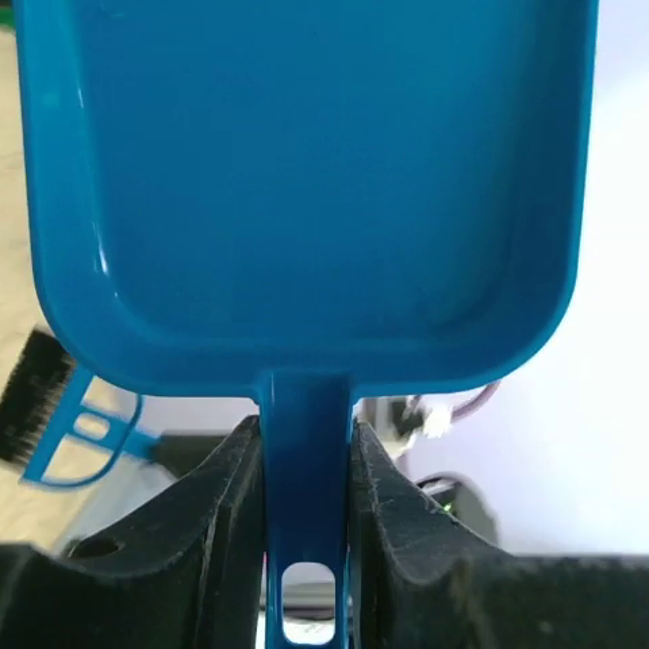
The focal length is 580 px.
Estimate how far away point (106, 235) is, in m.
0.138
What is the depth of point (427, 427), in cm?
39.3
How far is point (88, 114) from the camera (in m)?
0.132
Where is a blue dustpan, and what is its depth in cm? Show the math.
Position in the image: (307, 158)
Edges: (50, 323), (556, 323)
Size in pixels = 556 - 50 = 506 px
Real size: about 10.8 cm
Distance = focal length * real size / size in pixels = 580 * 10.8 / 506 = 12.4 cm
